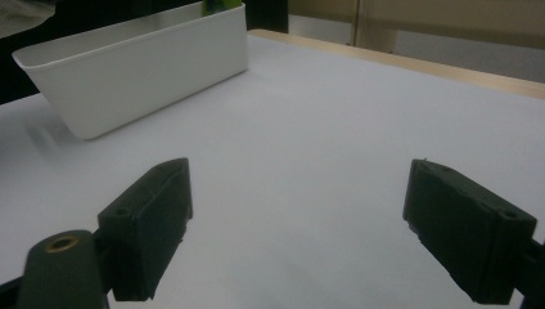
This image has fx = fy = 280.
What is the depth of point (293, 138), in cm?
29.9
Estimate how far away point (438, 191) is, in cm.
8.2
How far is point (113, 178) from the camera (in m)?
0.28
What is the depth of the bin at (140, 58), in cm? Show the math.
Actual size ≈ 25.6 cm
Edges: (44, 96), (245, 43)
Size in pixels = √((245 - 44)² + (96 - 43)²) = 208 px
Distance from the camera = focal length × actual size / size in pixels = 280 × 25.6 / 208 = 34.5 cm
